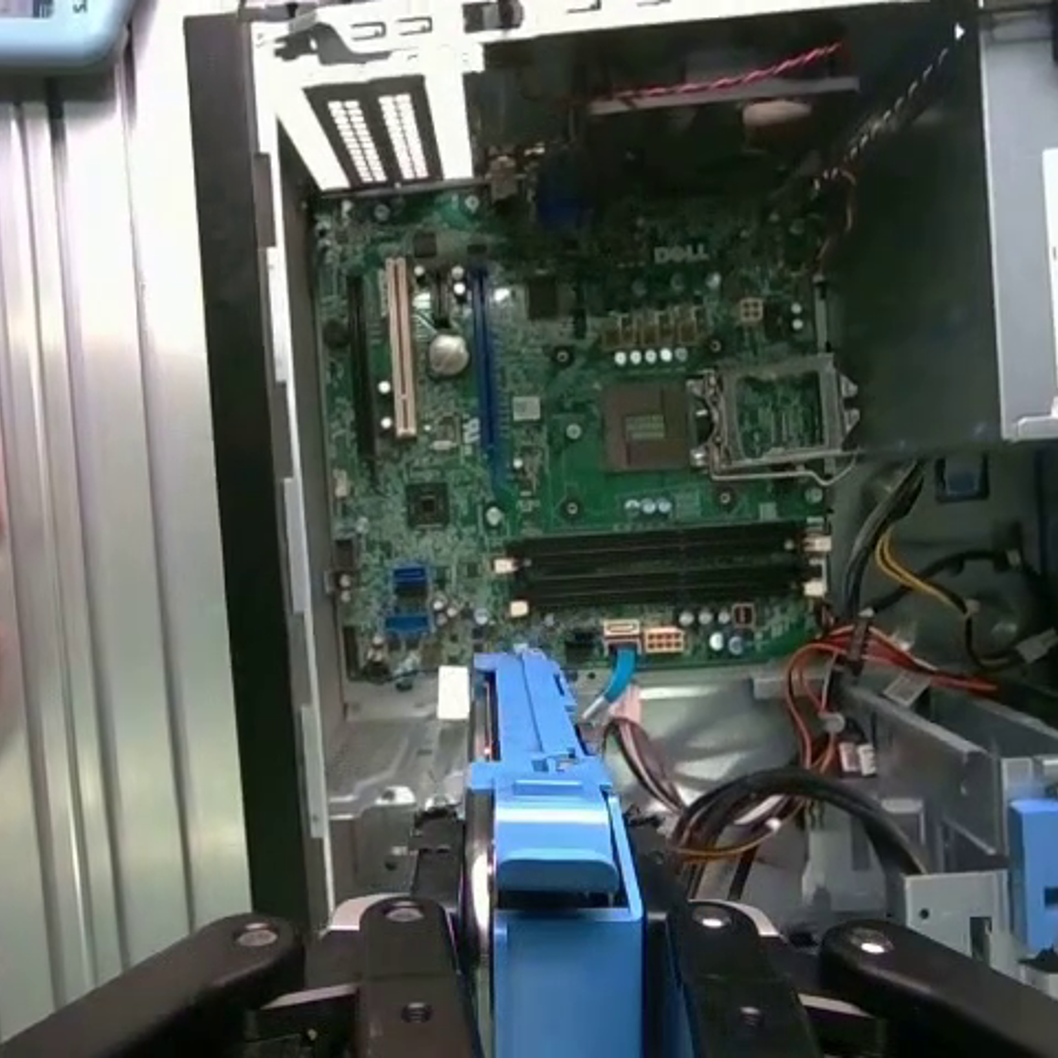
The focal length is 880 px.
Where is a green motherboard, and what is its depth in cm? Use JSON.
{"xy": [576, 417], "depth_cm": 43.0}
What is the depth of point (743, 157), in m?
0.356
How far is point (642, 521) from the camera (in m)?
0.430
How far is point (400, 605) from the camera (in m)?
0.436
